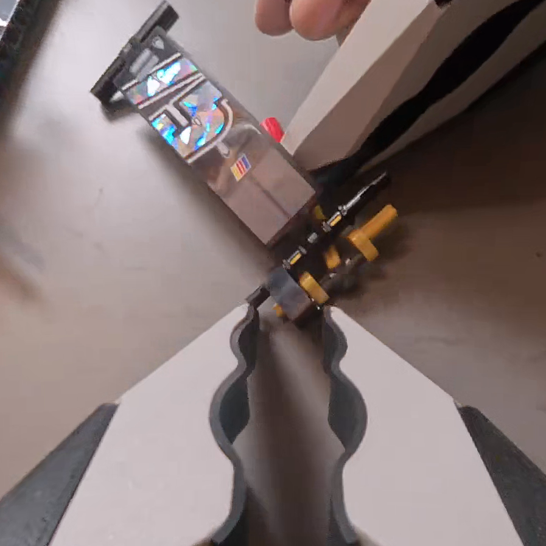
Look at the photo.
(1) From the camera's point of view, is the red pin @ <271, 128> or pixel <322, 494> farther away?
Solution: Looks like the red pin @ <271, 128>.
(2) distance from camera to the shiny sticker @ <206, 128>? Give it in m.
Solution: Approximately 0.160 meters.
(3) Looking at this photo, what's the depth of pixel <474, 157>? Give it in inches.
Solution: Roughly 7.0 inches.
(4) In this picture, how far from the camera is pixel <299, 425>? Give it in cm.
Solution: About 14.3 centimeters.
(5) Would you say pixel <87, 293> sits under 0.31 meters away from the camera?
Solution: Yep.
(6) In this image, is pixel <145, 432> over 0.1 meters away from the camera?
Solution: Nope.
